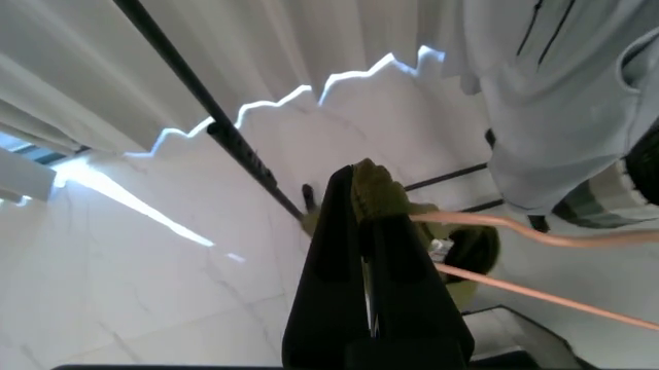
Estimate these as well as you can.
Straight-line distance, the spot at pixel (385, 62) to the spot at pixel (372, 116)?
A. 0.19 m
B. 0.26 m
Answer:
B. 0.26 m
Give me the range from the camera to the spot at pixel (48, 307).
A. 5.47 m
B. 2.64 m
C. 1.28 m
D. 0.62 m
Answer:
C. 1.28 m
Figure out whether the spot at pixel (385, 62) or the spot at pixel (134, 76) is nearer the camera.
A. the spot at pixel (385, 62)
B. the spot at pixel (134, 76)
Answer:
B. the spot at pixel (134, 76)
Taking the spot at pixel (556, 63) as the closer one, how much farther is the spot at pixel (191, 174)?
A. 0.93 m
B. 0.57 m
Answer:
A. 0.93 m
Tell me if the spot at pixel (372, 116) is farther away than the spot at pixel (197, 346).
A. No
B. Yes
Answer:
B. Yes
